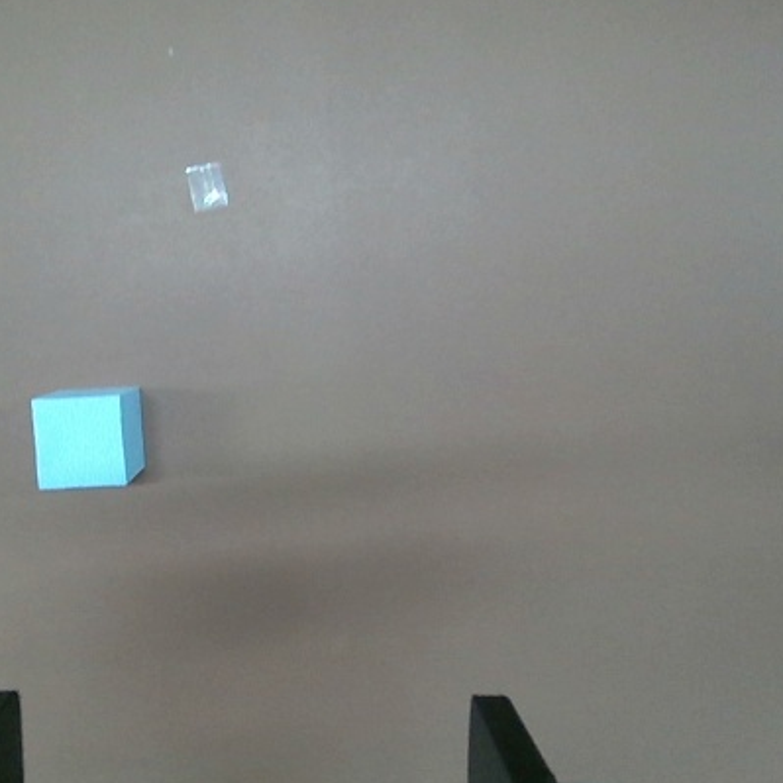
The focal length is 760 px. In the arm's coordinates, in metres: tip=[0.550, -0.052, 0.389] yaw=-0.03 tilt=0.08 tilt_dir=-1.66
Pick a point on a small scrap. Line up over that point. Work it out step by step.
Small scrap: pixel (207, 189)
Spot straight below the gripper: (285, 414)
Gap right in the image ≈ -0.051 m
Gap up in the image ≈ 0.162 m
Image right, in the arm's axes = (cos(yaw), sin(yaw)) = (cos(-0.03), sin(-0.03)) = (1.000, -0.030)
Image up, in the arm's axes = (-sin(yaw), cos(yaw)) = (0.030, 1.000)
Move = gap right * image right + gap up * image up = -0.051 * (1.000, -0.030) + 0.162 * (0.030, 1.000) = (-0.046, 0.164) m
Goal = tip + move = (0.550, -0.052) + (-0.046, 0.164) = (0.504, 0.112) m
Length of the move = sqrt((-0.046)^2 + 0.164^2) = 0.170 m
Lined up before moving (within 0.02 m)? 0.170 >= 0.02, so no
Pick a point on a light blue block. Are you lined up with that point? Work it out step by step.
Light blue block: pixel (85, 438)
Spot straight below the gripper: (285, 414)
Gap right in the image ≈ -0.131 m
Gap up in the image ≈ -0.003 m
Image right, in the arm's axes = (cos(yaw), sin(yaw)) = (cos(-0.03), sin(-0.03)) = (1.000, -0.030)
Image up, in the arm's axes = (-sin(yaw), cos(yaw)) = (0.030, 1.000)
Move = gap right * image right + gap up * image up = -0.131 * (1.000, -0.030) + (-0.003) * (0.030, 1.000) = (-0.131, 0.001) m
Goal = tip + move = (0.550, -0.052) + (-0.131, 0.001) = (0.419, -0.051) m
Length of the move = sqrt((-0.131)^2 + 0.001^2) = 0.131 m
Lined up (within 0.02 m)? 0.131 >= 0.02, so no
